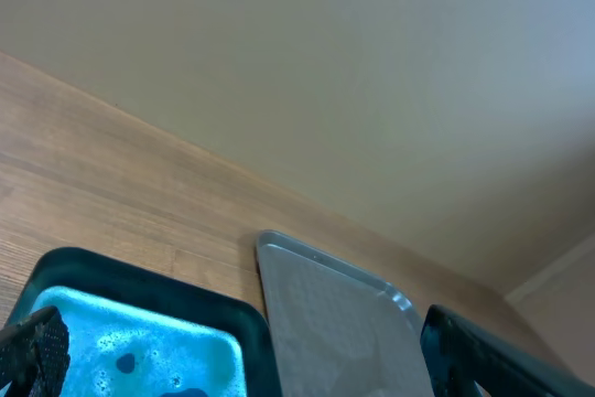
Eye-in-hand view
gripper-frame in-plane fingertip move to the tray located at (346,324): right by 12.5 cm and down by 26.2 cm
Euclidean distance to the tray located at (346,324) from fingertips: 38.8 cm
